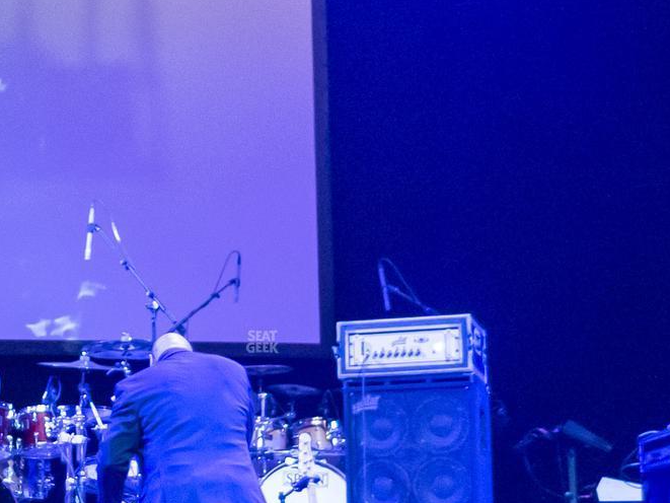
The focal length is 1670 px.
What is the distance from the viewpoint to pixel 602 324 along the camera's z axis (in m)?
9.52

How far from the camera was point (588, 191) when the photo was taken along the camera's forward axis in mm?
9626

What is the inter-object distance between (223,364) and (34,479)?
229 centimetres

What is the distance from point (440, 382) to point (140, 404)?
6.36 ft

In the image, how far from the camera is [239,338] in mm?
8941

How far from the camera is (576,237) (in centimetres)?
957

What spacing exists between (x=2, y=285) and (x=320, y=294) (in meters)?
1.69

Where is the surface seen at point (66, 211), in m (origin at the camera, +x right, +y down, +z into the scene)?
(-1.43, -0.22, 8.95)

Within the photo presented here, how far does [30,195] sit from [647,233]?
132 inches

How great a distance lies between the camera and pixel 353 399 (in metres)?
7.50

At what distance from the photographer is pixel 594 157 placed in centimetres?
967

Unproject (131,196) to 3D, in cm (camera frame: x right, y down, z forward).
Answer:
(-109, -30, 902)

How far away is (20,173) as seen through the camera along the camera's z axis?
29.3ft

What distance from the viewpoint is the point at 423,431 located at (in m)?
7.37

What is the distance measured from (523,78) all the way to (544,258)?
1.00 meters

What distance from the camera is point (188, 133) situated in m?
9.13

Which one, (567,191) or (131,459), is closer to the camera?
(131,459)

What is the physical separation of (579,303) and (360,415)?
242 cm

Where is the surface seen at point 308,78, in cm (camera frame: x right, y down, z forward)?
(-16, -93, 930)

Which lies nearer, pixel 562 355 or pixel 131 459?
pixel 131 459
